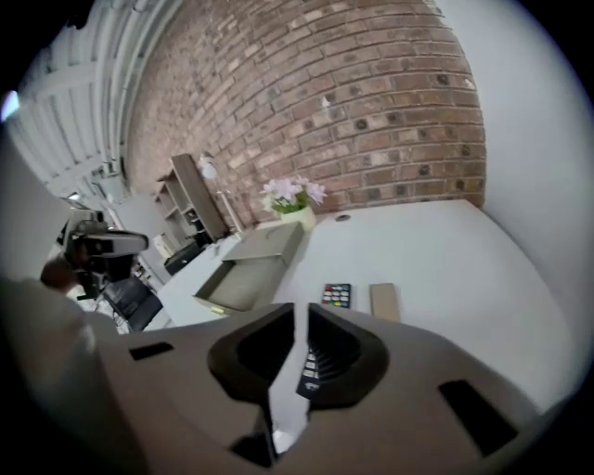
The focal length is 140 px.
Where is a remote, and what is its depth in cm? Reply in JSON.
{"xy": [335, 295], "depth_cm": 22.6}
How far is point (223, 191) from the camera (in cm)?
63.4
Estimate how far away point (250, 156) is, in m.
0.567
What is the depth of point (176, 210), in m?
1.088
